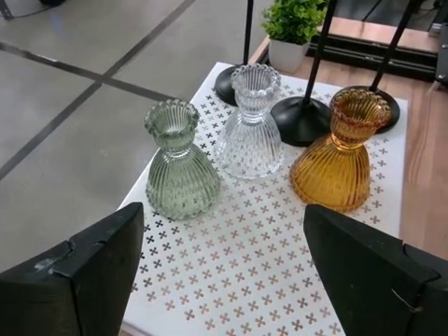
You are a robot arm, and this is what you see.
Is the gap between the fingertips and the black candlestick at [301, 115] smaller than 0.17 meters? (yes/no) no
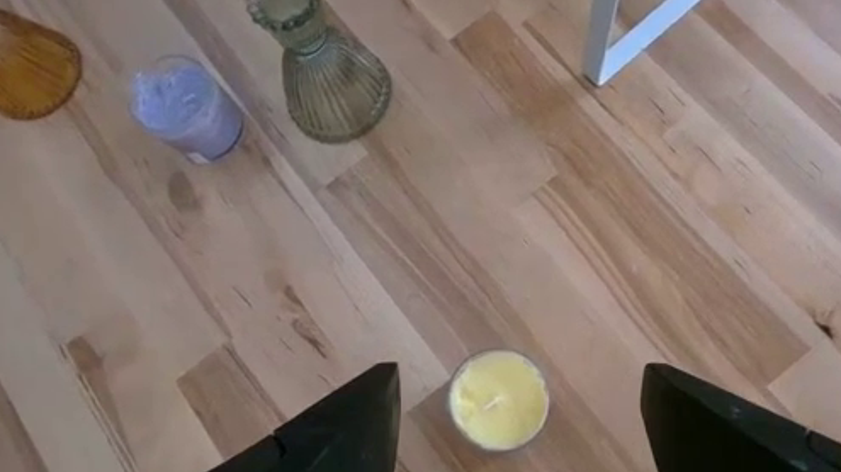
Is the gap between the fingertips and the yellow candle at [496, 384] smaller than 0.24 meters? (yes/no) yes
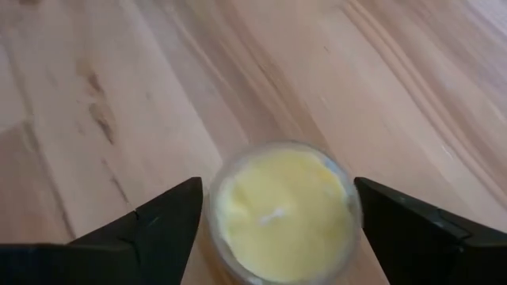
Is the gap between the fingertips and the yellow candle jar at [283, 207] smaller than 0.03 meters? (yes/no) yes
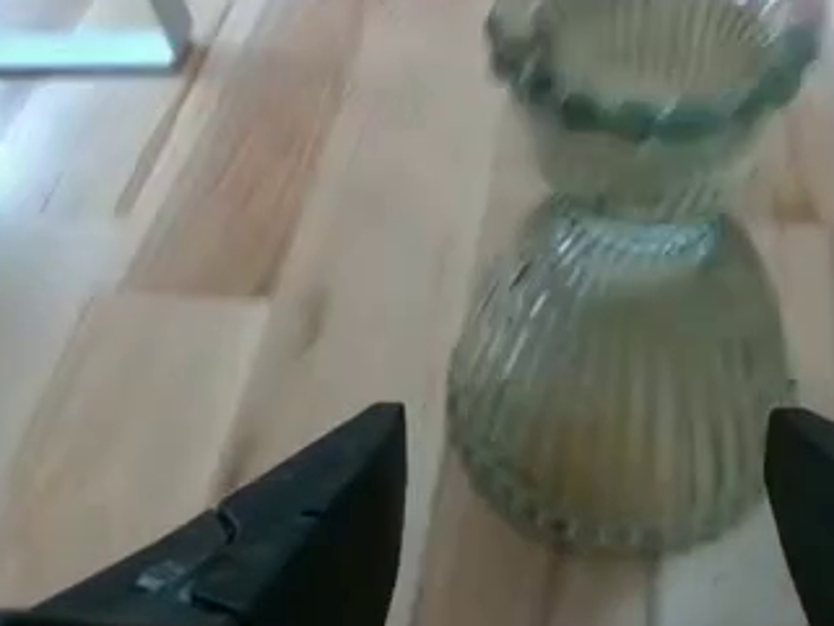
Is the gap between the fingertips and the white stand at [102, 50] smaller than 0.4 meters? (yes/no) yes
